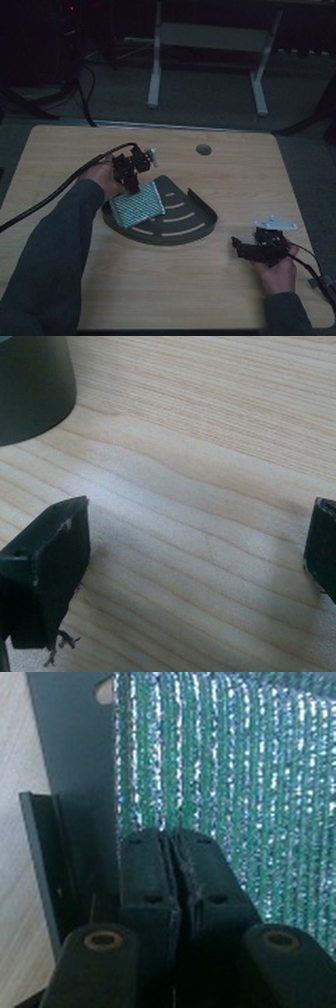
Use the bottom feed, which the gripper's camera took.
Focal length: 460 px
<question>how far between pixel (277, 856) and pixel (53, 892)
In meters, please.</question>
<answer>0.070 meters</answer>
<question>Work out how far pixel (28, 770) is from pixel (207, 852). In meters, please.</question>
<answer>0.093 meters</answer>
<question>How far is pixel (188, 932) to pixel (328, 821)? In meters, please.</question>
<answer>0.092 meters</answer>
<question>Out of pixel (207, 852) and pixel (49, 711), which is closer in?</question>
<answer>Pixel (207, 852)</answer>
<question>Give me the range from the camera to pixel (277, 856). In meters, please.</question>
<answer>0.146 meters</answer>
